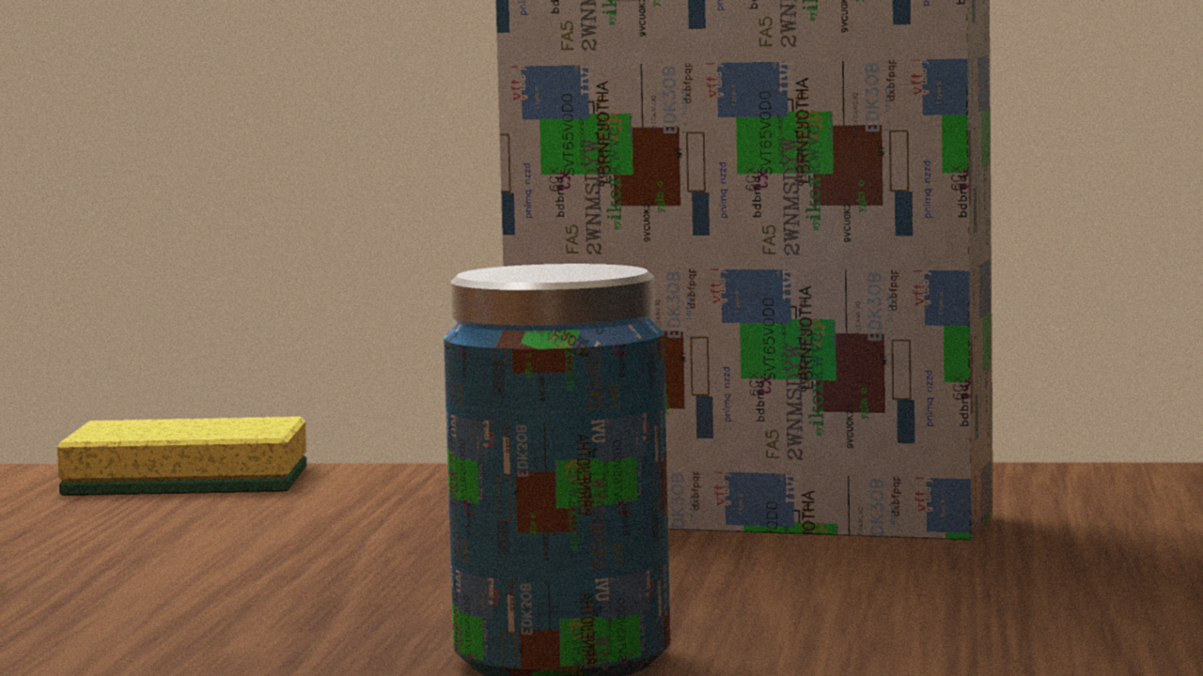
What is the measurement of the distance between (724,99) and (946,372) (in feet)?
0.456

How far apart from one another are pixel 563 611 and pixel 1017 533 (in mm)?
295

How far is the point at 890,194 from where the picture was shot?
108.4cm

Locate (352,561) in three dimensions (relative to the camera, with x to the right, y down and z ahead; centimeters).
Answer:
(-9.6, 8.7, 107.8)

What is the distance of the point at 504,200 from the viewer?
1132 millimetres

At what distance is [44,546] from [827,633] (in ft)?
1.162

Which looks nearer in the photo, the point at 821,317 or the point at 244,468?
the point at 821,317

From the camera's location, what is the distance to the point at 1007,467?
1259mm

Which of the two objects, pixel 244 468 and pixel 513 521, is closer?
pixel 513 521

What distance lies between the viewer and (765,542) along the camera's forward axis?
43.22 inches

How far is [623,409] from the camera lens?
0.867 meters

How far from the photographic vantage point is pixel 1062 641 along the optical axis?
36.11 inches

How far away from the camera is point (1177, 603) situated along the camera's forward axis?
38.23 inches

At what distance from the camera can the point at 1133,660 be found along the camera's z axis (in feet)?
2.917

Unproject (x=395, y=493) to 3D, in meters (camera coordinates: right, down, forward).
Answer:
(-0.091, 0.069, 1.229)

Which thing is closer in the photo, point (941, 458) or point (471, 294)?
point (471, 294)

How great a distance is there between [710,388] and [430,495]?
0.548ft
